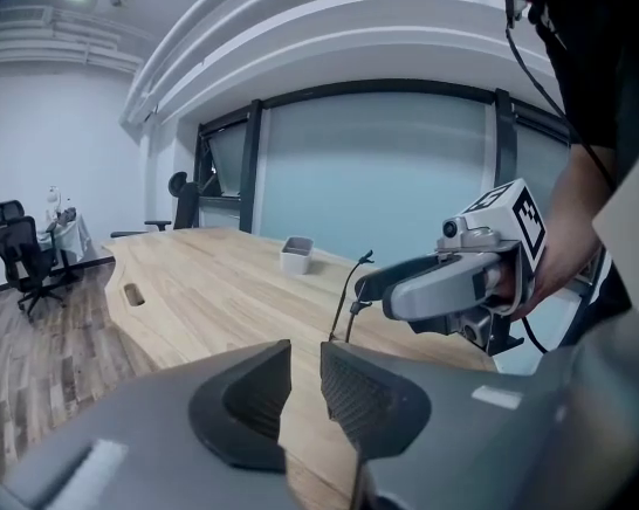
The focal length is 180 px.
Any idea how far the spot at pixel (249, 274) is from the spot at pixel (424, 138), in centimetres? 117.9 cm.
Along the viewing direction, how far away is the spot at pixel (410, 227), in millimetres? 1013 mm.
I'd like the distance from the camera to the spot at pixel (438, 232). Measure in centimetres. 94.5 cm.
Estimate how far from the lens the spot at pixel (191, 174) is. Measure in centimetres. 167.4 cm.
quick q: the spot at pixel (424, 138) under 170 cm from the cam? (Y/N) Y.
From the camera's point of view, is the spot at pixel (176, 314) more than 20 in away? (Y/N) N.
